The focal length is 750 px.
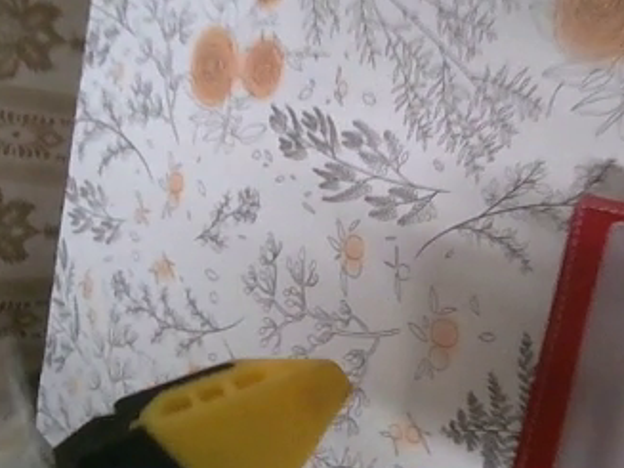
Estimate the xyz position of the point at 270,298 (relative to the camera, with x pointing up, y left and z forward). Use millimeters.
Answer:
(-31, 19, 354)

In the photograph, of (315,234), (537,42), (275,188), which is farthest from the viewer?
(275,188)

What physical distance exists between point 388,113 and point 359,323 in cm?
8.7

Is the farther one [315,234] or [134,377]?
[134,377]

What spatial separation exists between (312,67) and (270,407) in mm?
163

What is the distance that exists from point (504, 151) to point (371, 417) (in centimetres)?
12.2

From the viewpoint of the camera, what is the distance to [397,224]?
295mm

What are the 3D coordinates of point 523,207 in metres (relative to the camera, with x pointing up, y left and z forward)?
(0.009, -0.073, 0.252)

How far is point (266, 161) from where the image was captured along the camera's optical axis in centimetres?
35.8

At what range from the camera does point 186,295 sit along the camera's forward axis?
1.335 ft

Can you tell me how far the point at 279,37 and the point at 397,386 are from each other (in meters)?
0.169

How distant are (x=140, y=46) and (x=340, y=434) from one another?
256 millimetres

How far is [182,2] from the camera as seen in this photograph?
414 mm

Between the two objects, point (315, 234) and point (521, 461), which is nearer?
point (521, 461)

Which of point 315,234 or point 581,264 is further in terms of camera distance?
point 315,234

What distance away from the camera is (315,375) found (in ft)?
0.791

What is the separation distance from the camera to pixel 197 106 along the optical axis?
40.2cm

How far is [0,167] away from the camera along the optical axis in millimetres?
563

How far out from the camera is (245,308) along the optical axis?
1.207 feet

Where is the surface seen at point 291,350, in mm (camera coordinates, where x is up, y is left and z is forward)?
(-53, 9, 343)

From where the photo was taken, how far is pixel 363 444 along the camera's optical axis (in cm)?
30.7

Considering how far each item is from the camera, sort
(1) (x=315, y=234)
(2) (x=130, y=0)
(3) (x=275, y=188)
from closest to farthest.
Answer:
(1) (x=315, y=234)
(3) (x=275, y=188)
(2) (x=130, y=0)

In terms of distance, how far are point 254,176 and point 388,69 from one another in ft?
0.308
